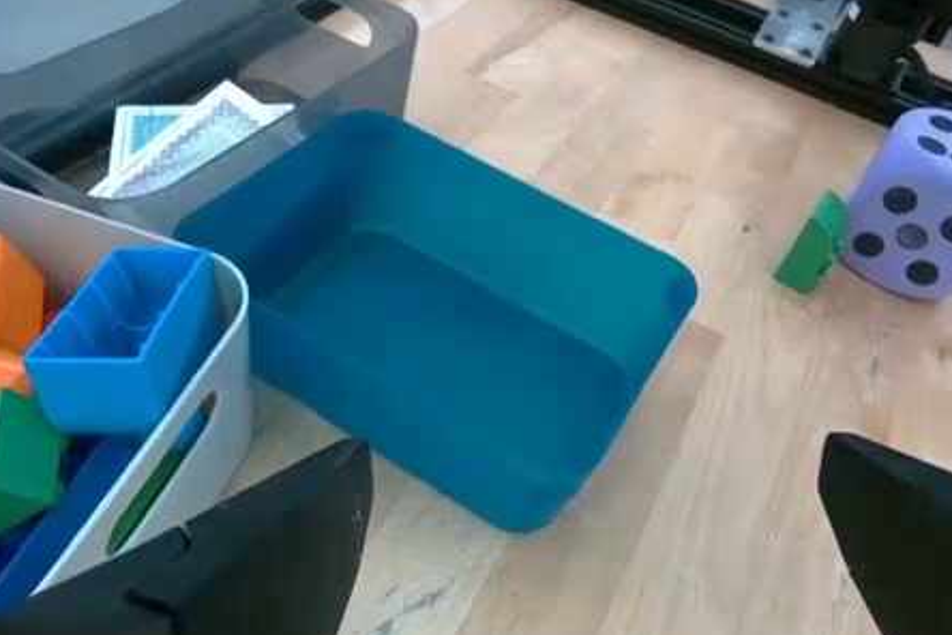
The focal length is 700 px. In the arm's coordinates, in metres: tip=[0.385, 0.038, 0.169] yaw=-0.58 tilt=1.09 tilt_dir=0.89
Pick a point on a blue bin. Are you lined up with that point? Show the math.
Blue bin: at (459, 374)
Where the gripper would land if it went straight down: below the picture
Offset right in the picture ≈ -0.012 m
Offset up in the picture ≈ 0.145 m
Picture right, in the arm's axes = (cos(yaw), sin(yaw)) = (cos(-0.58), sin(-0.58)) = (0.836, -0.548)
Picture up, in the arm's axes = (-sin(yaw), cos(yaw)) = (0.548, 0.836)
Move = offset right * picture right + offset up * picture up = -0.012 * (0.836, -0.548) + 0.145 * (0.548, 0.836) = (0.069, 0.128) m
Target = tip + move = (0.385, 0.038) + (0.069, 0.128) = (0.454, 0.166) m
Distance to move = sqrt(0.069^2 + 0.128^2) = 0.145 m
Lined up (within 0.02 m)? 0.145 >= 0.02, so no
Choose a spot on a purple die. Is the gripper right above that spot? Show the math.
Purple die: at (935, 200)
Where the gripper would land if it went straight down: below the picture
Offset right in the picture ≈ 0.231 m
Offset up in the picture ≈ 0.247 m
Picture right, in the arm's axes = (cos(yaw), sin(yaw)) = (cos(-0.58), sin(-0.58)) = (0.836, -0.548)
Picture up, in the arm's axes = (-sin(yaw), cos(yaw)) = (0.548, 0.836)
Move = offset right * picture right + offset up * picture up = 0.231 * (0.836, -0.548) + 0.247 * (0.548, 0.836) = (0.328, 0.080) m
Target = tip + move = (0.385, 0.038) + (0.328, 0.080) = (0.713, 0.118) m
Distance to move = sqrt(0.328^2 + 0.080^2) = 0.338 m
Lined up (within 0.02 m)? 0.338 >= 0.02, so no
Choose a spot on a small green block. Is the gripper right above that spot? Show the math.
Small green block: at (813, 245)
Where the gripper would land if it went straight down: below the picture
Offset right in the picture ≈ 0.174 m
Offset up in the picture ≈ 0.236 m
Picture right, in the arm's axes = (cos(yaw), sin(yaw)) = (cos(-0.58), sin(-0.58)) = (0.836, -0.548)
Picture up, in the arm's axes = (-sin(yaw), cos(yaw)) = (0.548, 0.836)
Move = offset right * picture right + offset up * picture up = 0.174 * (0.836, -0.548) + 0.236 * (0.548, 0.836) = (0.275, 0.102) m
Target = tip + move = (0.385, 0.038) + (0.275, 0.102) = (0.660, 0.140) m
Distance to move = sqrt(0.275^2 + 0.102^2) = 0.293 m
Lined up (within 0.02 m)? 0.293 >= 0.02, so no
